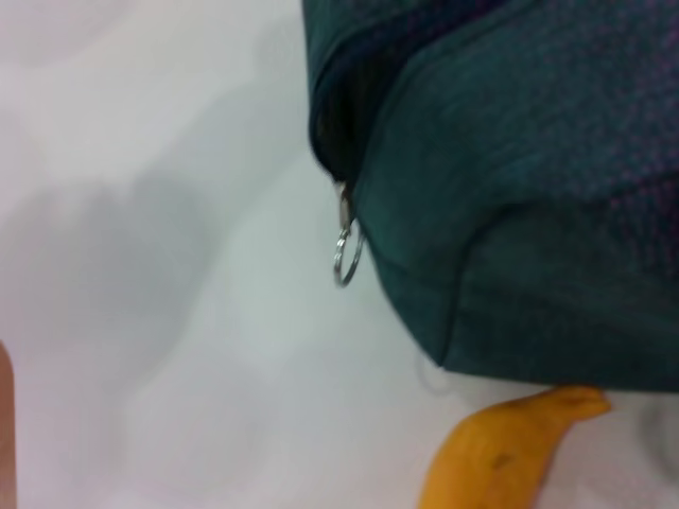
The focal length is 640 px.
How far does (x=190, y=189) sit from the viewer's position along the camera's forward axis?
35.2 cm

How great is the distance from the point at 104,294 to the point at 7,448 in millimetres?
81

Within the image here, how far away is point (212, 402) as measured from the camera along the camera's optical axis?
0.945ft

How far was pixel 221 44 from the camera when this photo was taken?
40.8cm

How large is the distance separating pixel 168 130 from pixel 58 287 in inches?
4.30

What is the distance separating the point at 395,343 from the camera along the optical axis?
28.9 centimetres

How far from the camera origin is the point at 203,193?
34.9 cm

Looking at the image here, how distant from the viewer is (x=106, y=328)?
31.6 cm

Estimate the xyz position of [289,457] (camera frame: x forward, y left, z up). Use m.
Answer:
(0.271, 0.024, -0.084)

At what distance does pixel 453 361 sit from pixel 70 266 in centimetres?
20.9

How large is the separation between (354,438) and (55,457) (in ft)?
0.439

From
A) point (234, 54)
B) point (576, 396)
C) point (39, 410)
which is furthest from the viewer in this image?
point (234, 54)

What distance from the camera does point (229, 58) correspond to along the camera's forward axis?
39.9 cm

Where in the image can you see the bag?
[520, 180]

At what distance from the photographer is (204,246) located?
331 millimetres

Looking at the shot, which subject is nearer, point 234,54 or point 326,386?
point 326,386

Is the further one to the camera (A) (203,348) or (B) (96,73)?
(B) (96,73)

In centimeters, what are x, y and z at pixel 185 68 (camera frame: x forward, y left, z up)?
(40.2, 10.0, 11.7)
